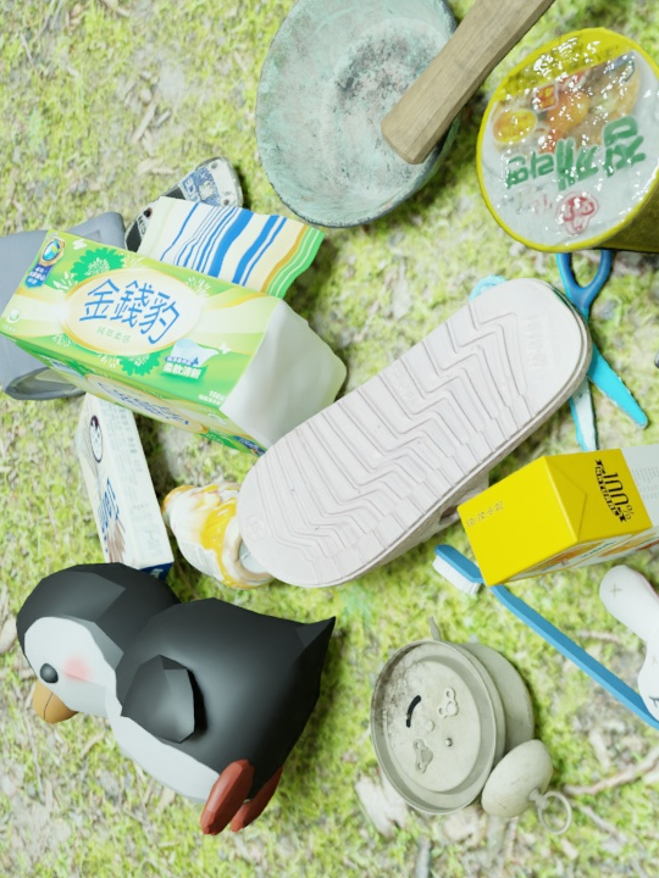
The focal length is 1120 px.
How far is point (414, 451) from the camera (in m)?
0.60
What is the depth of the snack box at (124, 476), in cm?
78.4
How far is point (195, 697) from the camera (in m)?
0.62
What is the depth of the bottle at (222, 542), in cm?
73.2
